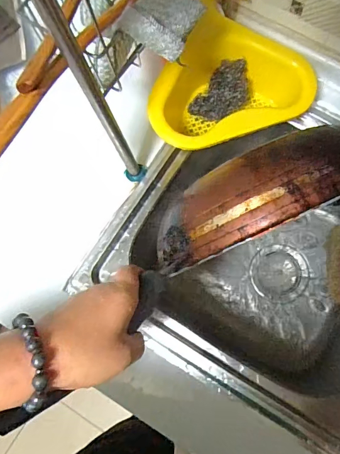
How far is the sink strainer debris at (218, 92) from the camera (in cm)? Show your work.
Opposite edges: (244, 59), (200, 118)
Actual size ≈ 10.7 cm
Apparent size = √((244 - 200)² + (118 - 59)²) = 74 px
Focal length ≈ 370 px
Depth = focal length × actual size / apparent size = 370 × 10.7 / 74 = 53.5 cm
